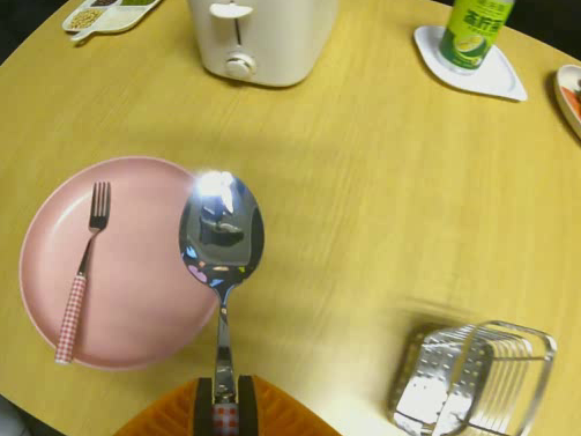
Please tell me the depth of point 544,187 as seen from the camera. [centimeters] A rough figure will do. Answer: 36 cm
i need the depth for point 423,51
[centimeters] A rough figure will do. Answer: 43 cm
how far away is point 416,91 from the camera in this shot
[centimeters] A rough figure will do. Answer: 41 cm
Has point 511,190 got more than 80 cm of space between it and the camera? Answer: no
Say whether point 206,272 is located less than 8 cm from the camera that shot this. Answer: no
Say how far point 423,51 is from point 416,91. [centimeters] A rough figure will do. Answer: 8 cm
